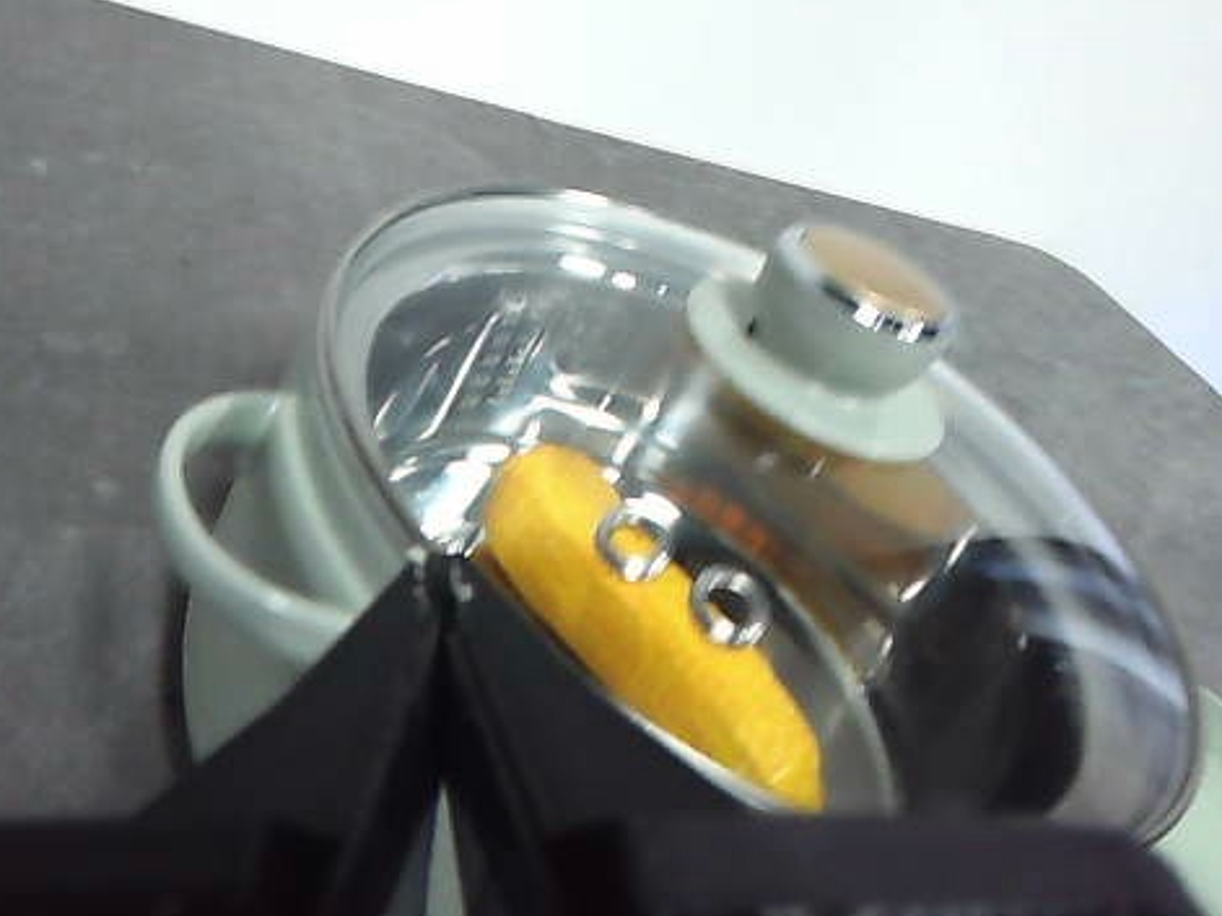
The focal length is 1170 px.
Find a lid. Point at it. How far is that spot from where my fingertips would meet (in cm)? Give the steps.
Where the fingertips would meet: pixel (439, 592), depth ≈ 13.3 cm
Lid: pixel (769, 535), depth ≈ 39.7 cm
Forward = object depth - fingertip depth = 39.7 - 13.3 = 26.4 cm
Right of the fingertips ≈ 11.1 cm
Down from the fingertips ≈ 3.4 cm
Straight-line distance = √(forward² + right² + down²) = √(26.4² + 11.1² + 3.4²) = 28.8 cm
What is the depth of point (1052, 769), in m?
0.298
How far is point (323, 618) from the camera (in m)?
0.231
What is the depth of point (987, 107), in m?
0.970
